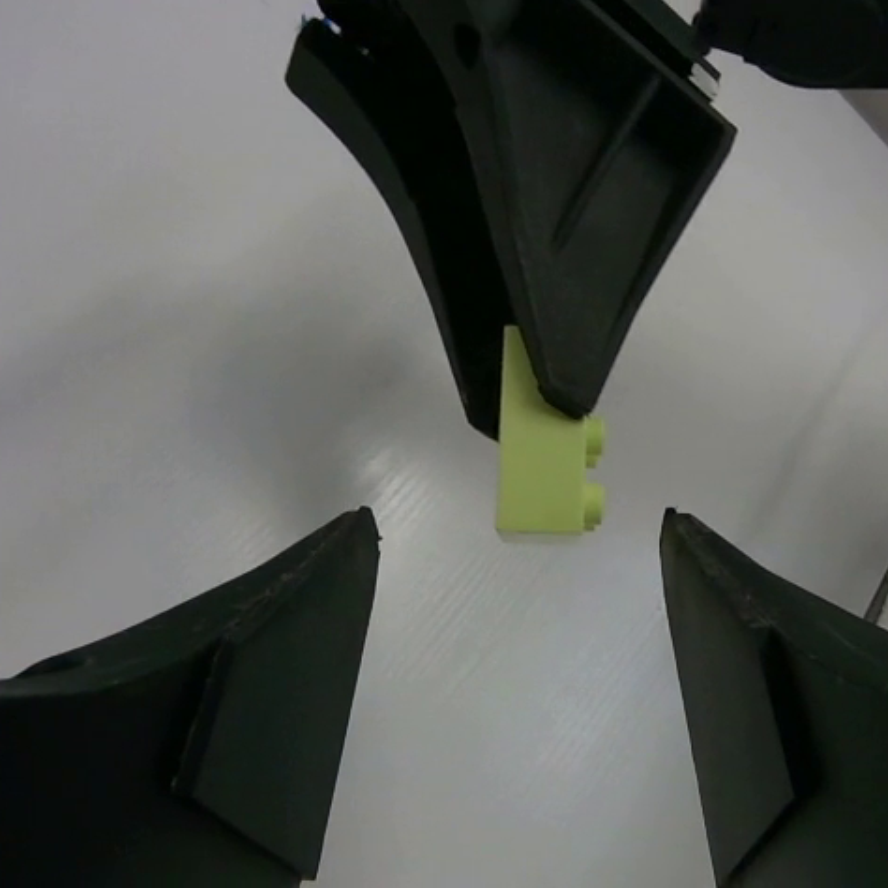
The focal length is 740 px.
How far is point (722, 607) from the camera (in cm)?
10.0
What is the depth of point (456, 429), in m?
0.42
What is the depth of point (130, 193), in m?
0.38
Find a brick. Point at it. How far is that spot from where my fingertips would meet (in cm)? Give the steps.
Where the fingertips would meet: pixel (515, 530), depth ≈ 14.9 cm
Brick: pixel (546, 448), depth ≈ 16.2 cm
Ahead = object depth - fingertip depth = 16.2 - 14.9 = 1.3 cm
Right of the fingertips ≈ 0.6 cm
Down from the fingertips ≈ -1.6 cm
Straight-line distance = √(ahead² + right² + down²) = √(1.3² + 0.6² + (-1.6)²) = 2.1 cm
